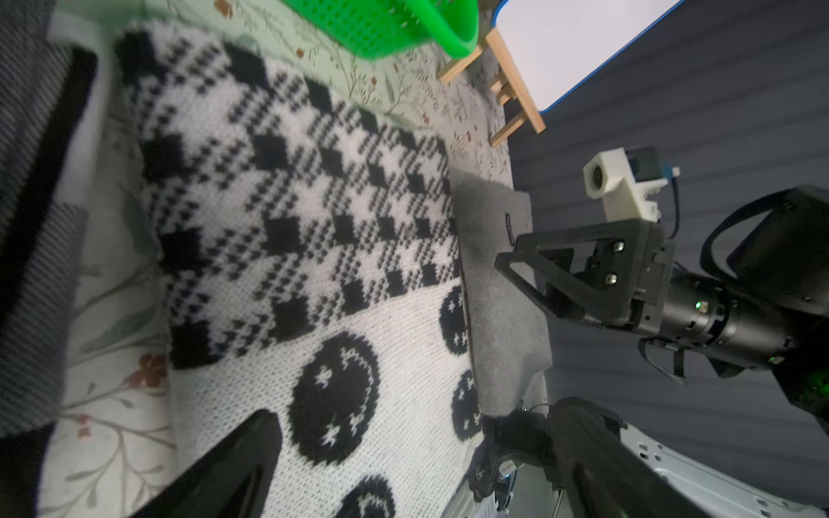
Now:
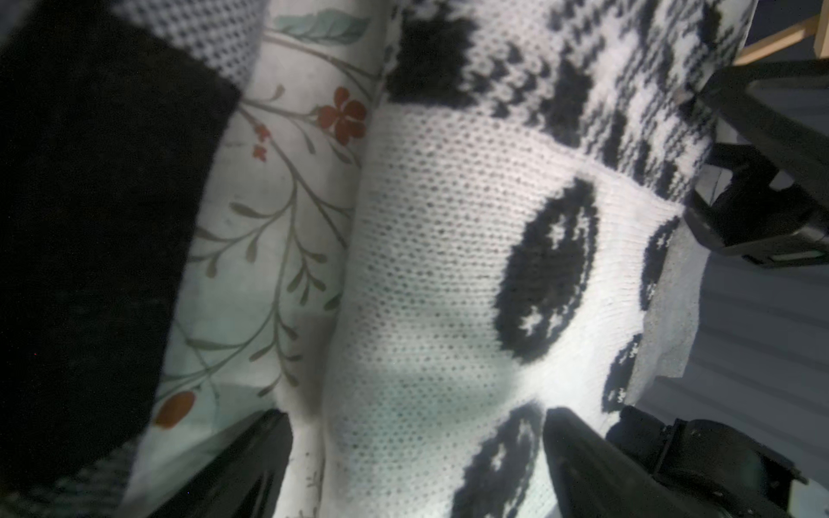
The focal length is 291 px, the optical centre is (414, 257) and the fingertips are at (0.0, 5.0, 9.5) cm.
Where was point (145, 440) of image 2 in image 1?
out of view
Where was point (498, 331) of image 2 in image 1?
[305, 455]
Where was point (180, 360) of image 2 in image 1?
out of view
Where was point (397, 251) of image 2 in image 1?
[204, 452]
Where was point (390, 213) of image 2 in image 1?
[192, 432]
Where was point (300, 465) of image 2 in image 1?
out of view
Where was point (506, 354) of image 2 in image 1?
[320, 466]
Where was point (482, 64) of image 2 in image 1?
[220, 338]
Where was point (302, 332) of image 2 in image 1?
out of view
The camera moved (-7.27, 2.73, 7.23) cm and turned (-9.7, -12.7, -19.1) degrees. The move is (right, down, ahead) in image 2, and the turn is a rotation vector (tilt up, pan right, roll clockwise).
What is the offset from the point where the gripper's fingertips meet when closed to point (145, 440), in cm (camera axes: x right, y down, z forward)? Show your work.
In image 1: out of view, so can't triangulate
Depth ~ 7.7 cm
Right of the camera ~ -7.1 cm
Down from the camera ~ 4.5 cm
Offset = (right, down, depth) - fingertips = (-7.1, 4.5, 7.7) - (0.0, 5.0, 9.5) = (-7.1, -0.5, -1.8) cm
Between the fingers? no
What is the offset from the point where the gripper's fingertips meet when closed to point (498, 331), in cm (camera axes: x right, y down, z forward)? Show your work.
In image 1: (305, 455)
Lens distortion: small
Without the rotation = (305, 455) rotated by (9.7, 12.7, 19.1) degrees = (337, 351)
Shift in x = 337 - 498 = -161 px
Pixels from centre = 337 - 414 = -77 px
Depth = (focal length * move right - pixels from centre * move ahead) / shift = (291 * (-7.27) - (-77) * 7.23) / (-161) = (-2115.57 - (-556.71)) / (-161) = -1558.86 / (-161) = 9.7 cm
Right of the camera ~ 2.8 cm
Down from the camera ~ 2.3 cm
Offset = (right, down, depth) - fingertips = (2.8, 2.3, 9.7) - (0.0, 5.0, 9.5) = (2.8, -2.7, 0.2) cm
Between the fingers? no
